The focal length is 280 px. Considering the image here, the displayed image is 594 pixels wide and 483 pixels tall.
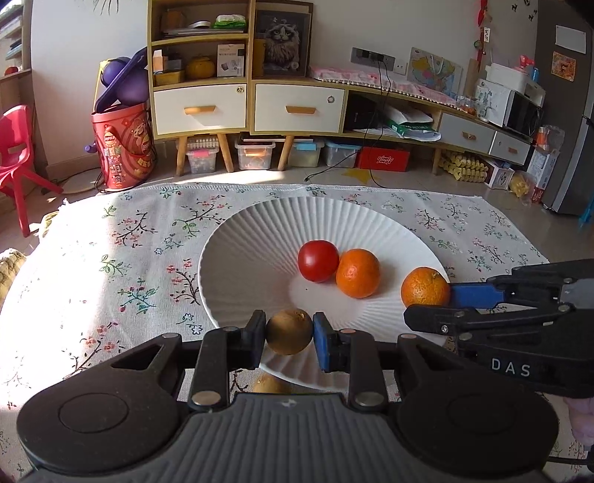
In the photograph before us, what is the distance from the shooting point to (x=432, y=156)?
1.356m

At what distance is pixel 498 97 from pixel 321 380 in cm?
183.5

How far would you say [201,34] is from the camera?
29.51 inches

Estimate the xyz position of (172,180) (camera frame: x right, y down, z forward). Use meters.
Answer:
(-0.499, -0.317, 1.084)

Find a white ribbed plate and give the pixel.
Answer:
(260, 230)

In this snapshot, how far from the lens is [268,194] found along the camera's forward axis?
36.3 cm

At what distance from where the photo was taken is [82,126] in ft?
3.308

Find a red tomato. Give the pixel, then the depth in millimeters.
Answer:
[318,260], 235 millimeters

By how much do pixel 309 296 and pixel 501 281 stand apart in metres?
0.156

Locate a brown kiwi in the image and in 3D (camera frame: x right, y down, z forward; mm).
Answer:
[290, 331], at (1, 39, 136)

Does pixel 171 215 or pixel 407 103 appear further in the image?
pixel 407 103

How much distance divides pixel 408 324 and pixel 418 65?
1.605 meters

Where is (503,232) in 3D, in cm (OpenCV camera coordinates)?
(38.2, -3.8, 38.2)

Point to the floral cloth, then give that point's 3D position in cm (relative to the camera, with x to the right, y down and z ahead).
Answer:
(111, 260), at (-18.5, 0.6, 24.7)

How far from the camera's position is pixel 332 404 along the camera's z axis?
0.193ft

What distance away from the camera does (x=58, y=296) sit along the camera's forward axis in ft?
0.655

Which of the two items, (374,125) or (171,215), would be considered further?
(374,125)

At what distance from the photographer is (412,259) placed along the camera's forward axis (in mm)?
248

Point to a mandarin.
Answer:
[358,273]

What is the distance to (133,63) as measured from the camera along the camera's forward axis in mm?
733

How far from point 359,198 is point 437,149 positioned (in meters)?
1.210

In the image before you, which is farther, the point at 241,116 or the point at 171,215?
the point at 241,116
